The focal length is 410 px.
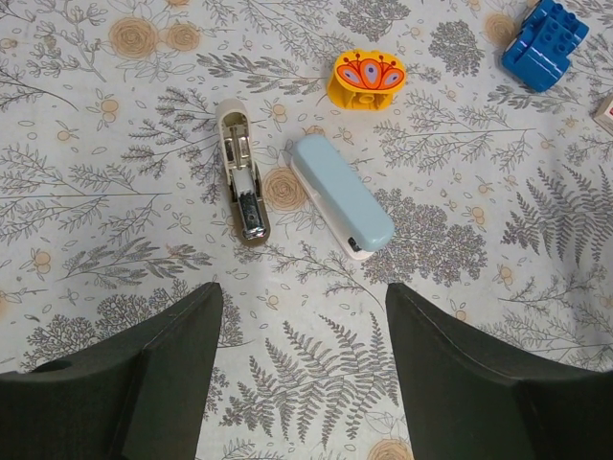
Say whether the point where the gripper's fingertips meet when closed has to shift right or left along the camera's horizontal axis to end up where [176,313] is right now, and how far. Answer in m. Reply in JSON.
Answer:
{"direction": "left", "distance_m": 0.034}

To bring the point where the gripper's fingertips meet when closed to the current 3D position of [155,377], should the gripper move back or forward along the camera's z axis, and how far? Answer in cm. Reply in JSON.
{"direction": "back", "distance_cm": 6.5}

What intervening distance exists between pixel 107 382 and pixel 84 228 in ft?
0.943

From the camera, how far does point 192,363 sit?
4.30 inches

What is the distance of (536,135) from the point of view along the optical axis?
40.4cm

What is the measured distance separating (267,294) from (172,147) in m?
0.144

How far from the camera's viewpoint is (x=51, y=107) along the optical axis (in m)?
0.329

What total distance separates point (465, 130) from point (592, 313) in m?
0.208

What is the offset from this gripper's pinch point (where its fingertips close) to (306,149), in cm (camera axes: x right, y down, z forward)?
(0.1, -8.2, 16.9)

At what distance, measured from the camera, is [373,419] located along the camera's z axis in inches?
12.79

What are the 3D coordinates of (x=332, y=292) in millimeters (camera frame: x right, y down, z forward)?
(22, 52, 339)

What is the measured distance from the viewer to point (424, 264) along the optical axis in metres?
0.358

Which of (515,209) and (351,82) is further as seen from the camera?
(515,209)

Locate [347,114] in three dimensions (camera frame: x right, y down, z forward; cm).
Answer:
(3.7, -10.4, 37.3)

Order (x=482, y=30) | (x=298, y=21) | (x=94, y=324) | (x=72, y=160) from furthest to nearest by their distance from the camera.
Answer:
(x=482, y=30) > (x=298, y=21) > (x=72, y=160) > (x=94, y=324)

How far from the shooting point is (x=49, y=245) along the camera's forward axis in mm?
309

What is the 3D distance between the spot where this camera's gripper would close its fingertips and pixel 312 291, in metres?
0.190

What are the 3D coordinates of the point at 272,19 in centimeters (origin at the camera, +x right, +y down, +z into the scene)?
(-3.1, -19.3, 37.8)

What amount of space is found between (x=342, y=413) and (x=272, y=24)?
13.48 inches

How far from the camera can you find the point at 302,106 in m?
0.367

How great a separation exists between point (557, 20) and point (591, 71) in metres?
0.077

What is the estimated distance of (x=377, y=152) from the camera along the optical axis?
1.216 ft

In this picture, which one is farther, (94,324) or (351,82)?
(351,82)

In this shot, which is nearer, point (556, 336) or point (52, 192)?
point (52, 192)

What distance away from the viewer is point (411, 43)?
0.400 metres

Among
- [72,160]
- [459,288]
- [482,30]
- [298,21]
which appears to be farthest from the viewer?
[482,30]
